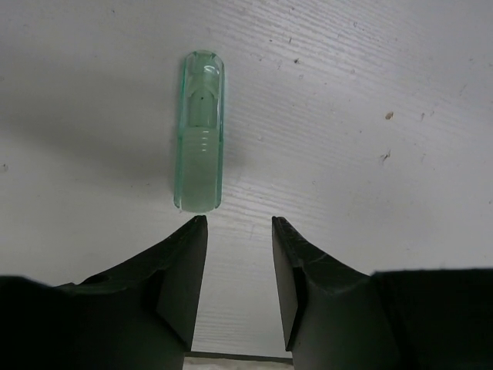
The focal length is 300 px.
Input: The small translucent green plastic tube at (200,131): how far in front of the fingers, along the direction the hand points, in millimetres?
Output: 40 millimetres
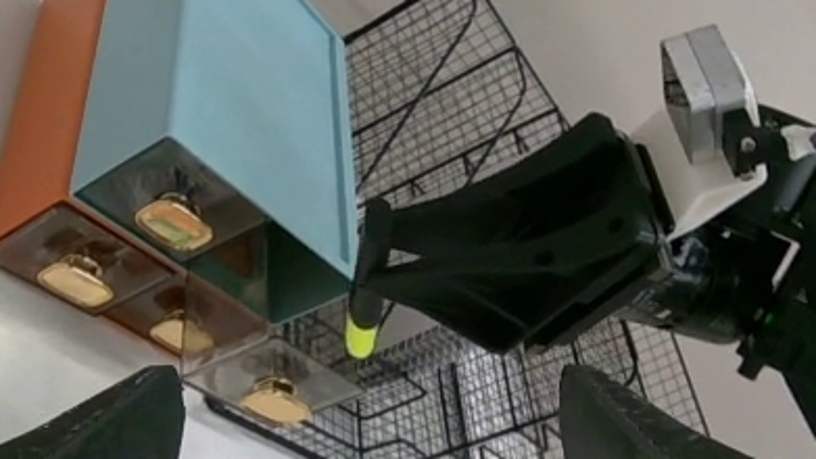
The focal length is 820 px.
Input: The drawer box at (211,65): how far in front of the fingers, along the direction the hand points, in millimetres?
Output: 291 millimetres
